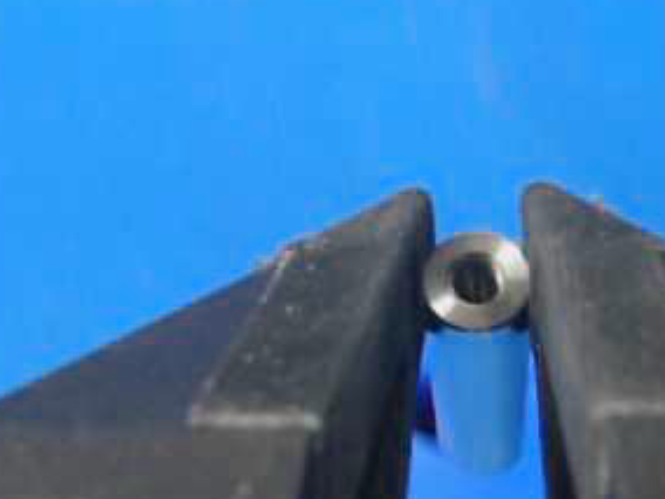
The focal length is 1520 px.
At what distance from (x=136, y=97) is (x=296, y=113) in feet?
0.109

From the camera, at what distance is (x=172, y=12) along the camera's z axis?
0.331 meters

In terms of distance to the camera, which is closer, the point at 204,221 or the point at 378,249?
the point at 378,249

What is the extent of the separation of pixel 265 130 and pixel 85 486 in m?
0.229

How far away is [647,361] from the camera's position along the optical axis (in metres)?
0.103

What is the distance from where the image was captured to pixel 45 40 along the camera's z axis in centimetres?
32.8

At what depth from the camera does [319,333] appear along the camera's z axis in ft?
0.364

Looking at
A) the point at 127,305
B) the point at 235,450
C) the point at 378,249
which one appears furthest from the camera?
the point at 127,305

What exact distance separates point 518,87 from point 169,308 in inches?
3.40

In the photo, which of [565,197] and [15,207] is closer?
[565,197]

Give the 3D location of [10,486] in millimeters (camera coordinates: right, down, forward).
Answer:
(-18, 13, 90)

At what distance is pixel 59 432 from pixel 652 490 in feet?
0.120

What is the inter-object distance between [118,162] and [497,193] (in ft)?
0.252

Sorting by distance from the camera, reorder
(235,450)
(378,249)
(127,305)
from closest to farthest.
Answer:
(235,450) < (378,249) < (127,305)

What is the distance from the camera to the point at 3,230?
1.003 feet

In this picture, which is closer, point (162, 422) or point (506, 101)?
point (162, 422)

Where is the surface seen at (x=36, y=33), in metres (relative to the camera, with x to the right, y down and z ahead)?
(-0.063, -0.046, 0.329)

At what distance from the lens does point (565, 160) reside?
0.310 metres

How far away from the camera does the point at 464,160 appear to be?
12.21 inches

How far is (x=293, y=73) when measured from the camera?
322 millimetres

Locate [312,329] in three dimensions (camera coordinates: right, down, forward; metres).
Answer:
(-0.001, 0.006, 0.112)

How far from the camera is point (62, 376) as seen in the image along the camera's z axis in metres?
0.108

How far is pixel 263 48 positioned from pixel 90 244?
0.057 m
